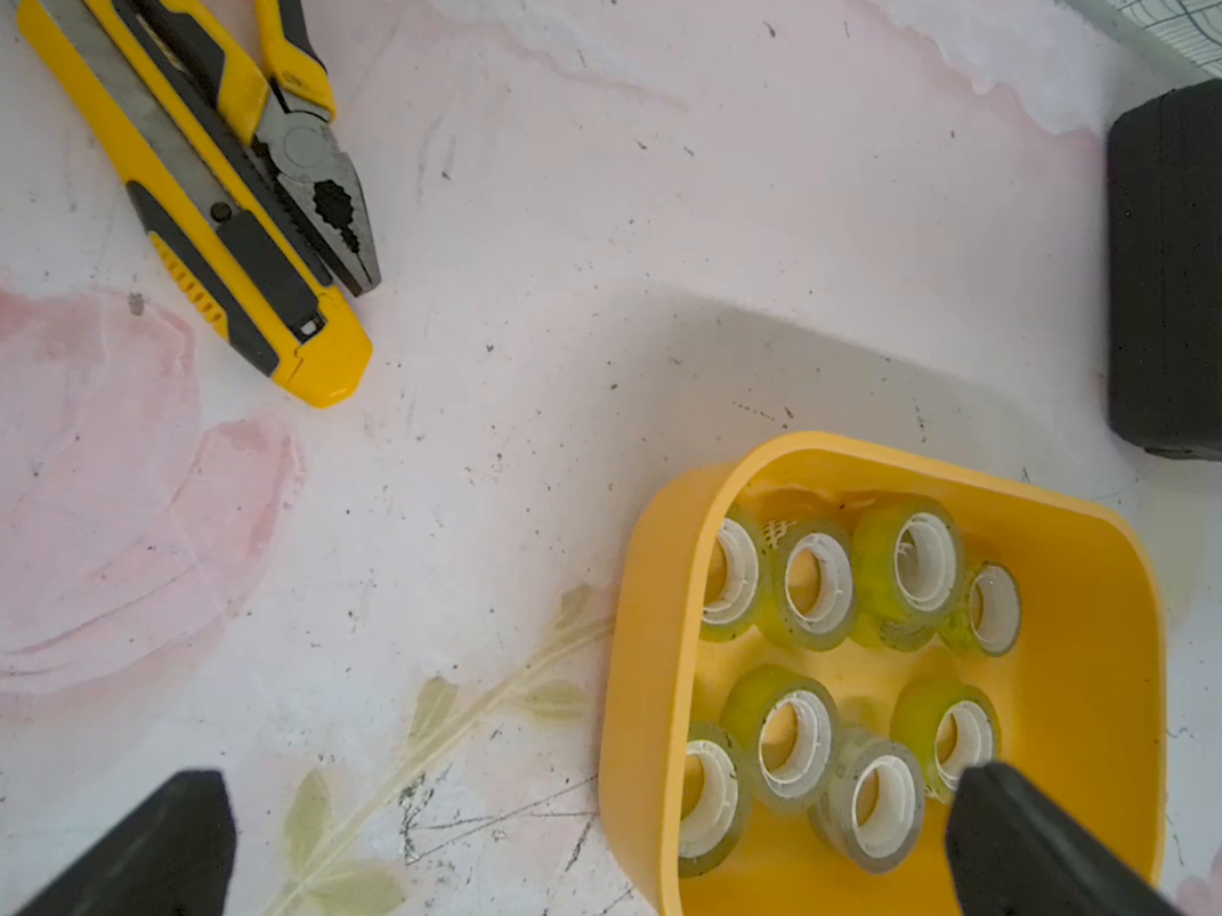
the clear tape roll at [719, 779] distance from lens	27 centimeters
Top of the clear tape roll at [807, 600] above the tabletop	2 centimeters
